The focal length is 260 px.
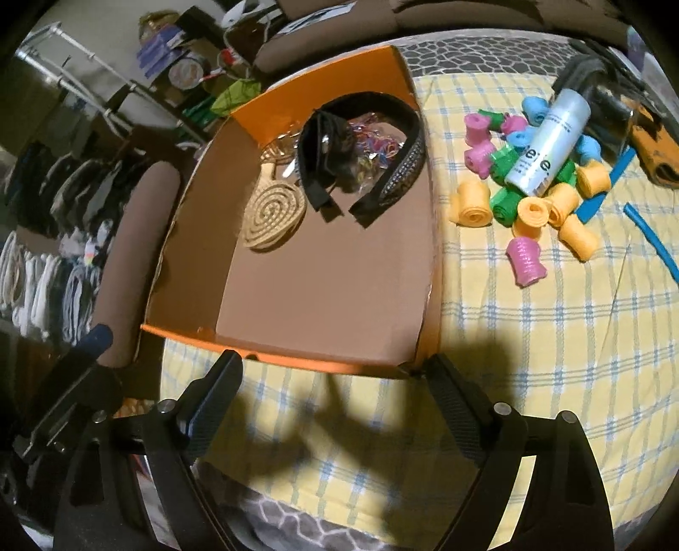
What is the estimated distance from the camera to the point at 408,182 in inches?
8.43

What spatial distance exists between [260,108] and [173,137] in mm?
1208

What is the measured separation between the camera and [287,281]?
25.1 centimetres

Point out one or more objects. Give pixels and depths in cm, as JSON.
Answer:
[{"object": "yellow checked cloth", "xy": [530, 339], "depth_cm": 14.2}, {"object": "table", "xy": [552, 339], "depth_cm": 13.3}, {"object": "padded chair", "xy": [127, 262], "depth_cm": 60.1}, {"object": "orange box", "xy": [323, 297], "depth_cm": 22.7}]

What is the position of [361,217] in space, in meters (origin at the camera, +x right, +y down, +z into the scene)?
(0.026, -0.059, 0.235)

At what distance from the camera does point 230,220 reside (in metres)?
0.299

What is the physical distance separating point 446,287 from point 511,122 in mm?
185

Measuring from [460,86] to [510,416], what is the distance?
1.188 ft

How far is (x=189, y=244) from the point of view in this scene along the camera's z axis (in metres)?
0.249

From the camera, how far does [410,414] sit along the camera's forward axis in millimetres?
162

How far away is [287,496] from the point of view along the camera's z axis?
175 millimetres

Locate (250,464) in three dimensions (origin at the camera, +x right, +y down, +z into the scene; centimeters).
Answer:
(-8.3, 18.2, 20.3)

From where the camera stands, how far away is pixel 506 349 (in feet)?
0.487

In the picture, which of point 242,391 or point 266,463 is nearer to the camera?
point 266,463

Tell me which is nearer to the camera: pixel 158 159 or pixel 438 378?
pixel 438 378

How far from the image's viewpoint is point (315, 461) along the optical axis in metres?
0.179

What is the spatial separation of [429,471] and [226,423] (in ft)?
0.671
